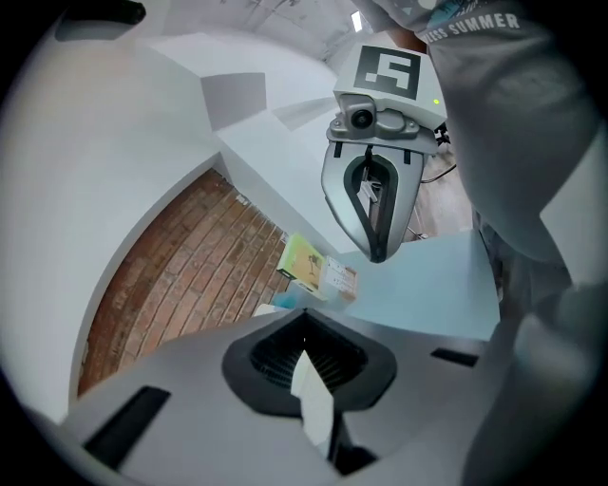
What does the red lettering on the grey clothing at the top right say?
The lettering is white, not red; the readable part says "SUMMER".
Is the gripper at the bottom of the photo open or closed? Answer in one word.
Closed
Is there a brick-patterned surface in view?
Yes, there is.
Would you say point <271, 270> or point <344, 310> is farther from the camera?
I'd go with point <271, 270>.
